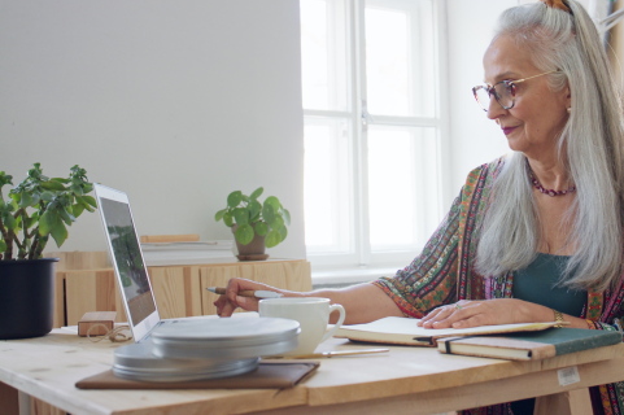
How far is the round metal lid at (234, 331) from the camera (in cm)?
83.7
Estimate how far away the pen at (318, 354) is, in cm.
106.2
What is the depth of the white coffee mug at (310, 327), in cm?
107.3
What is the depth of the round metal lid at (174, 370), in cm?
82.5
